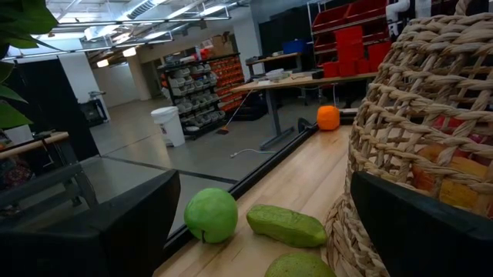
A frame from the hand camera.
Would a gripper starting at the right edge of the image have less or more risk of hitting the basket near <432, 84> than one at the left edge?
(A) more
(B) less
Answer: A
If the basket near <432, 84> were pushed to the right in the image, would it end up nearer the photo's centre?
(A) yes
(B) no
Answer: B
